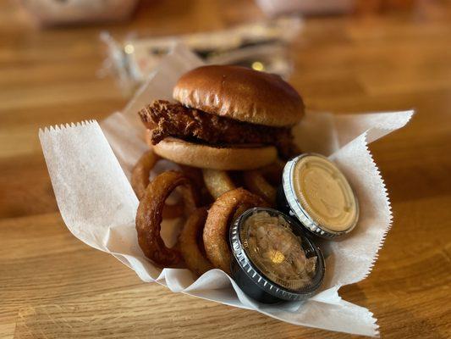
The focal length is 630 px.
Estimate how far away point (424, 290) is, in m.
0.489
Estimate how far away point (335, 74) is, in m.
0.740
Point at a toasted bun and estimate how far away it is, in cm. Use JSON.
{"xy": [240, 94], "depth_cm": 50.2}
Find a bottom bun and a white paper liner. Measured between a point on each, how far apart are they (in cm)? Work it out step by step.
Bottom bun: at (215, 155), depth ≈ 50.6 cm
White paper liner: at (118, 203), depth ≈ 49.0 cm
Offset across the image ≈ 8.5 cm
Depth offset = 50.6 − 49.0 = 1.6 cm
Straight-line distance = √(offset across the image² + depth offset²) = √(8.5² + 1.6²) = 8.6 cm
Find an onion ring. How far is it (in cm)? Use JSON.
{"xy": [156, 216], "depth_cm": 47.6}
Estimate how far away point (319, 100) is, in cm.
69.0
